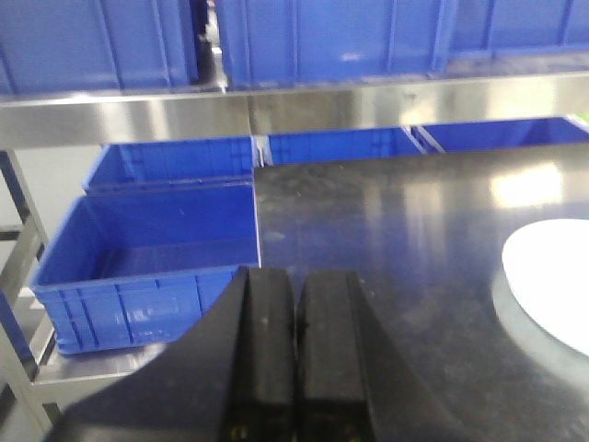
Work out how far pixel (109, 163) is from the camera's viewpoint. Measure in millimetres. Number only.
1248
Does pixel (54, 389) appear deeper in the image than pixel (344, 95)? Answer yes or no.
Yes
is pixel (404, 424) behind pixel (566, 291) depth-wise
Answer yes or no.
No
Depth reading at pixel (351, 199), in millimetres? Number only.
537
